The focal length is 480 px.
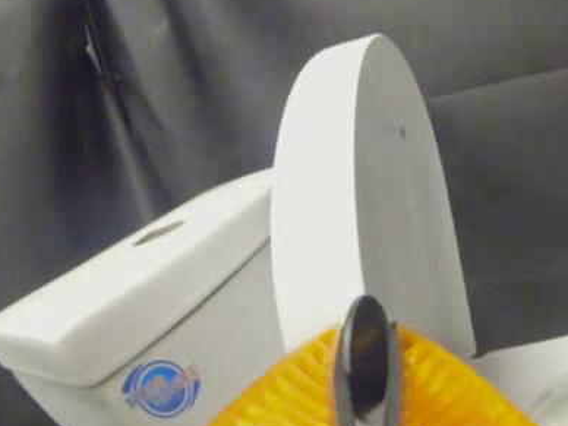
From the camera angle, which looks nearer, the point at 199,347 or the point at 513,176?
the point at 199,347

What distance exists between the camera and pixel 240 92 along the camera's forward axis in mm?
760

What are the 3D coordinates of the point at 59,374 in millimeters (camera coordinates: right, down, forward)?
(-120, 99, 220)

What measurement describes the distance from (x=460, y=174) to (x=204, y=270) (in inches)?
20.08

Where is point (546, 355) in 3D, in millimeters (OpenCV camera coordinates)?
(292, 201, 477)

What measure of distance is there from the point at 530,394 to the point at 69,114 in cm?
68.9

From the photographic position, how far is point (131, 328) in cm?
24.2

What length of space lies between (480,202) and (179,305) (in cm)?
55.9

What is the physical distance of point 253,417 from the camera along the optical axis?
0.102 m

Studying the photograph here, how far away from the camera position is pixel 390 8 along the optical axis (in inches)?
24.74

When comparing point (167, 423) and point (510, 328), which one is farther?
point (510, 328)

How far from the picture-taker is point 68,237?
22.26 inches

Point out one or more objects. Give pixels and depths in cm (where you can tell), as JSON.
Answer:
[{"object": "lid", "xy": [359, 189]}, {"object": "tank", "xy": [125, 292], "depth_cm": 25.0}]

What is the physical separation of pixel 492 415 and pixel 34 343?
0.217m

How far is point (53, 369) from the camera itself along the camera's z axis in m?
0.221

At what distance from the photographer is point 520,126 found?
62.2cm

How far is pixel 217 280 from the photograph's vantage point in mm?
315

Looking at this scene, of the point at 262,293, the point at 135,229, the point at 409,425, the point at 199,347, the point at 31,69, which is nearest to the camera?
the point at 409,425
